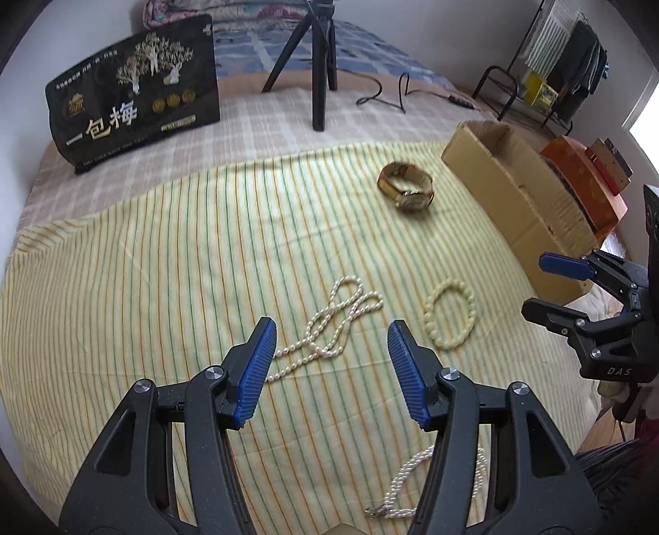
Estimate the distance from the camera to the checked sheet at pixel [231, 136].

Approximately 257 mm.

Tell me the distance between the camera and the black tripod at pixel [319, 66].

Looks like 246 mm.

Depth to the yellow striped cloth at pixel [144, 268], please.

Roughly 167 mm.

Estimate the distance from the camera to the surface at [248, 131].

265 mm, roughly.

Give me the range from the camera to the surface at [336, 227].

It's 215 mm away.

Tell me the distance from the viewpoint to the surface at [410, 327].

Close to 185 mm.

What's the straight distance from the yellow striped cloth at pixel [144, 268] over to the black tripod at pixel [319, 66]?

Just about 292 mm.

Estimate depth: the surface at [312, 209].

I'd say 220 mm.

